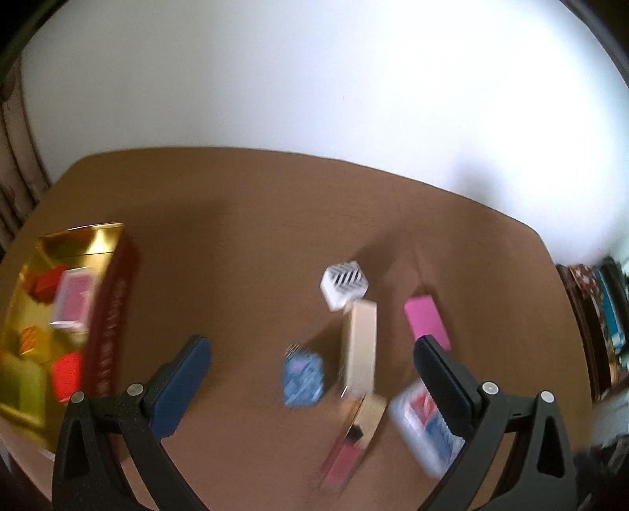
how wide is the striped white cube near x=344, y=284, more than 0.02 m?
yes
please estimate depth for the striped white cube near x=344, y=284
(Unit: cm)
roughly 25.3 cm
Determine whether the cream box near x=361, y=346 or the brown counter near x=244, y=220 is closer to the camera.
the cream box
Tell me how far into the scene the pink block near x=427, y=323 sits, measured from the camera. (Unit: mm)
roughly 258 mm
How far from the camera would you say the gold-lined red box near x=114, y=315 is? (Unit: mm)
roughly 174 mm
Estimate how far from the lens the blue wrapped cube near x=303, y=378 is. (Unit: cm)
roughly 19.6 cm
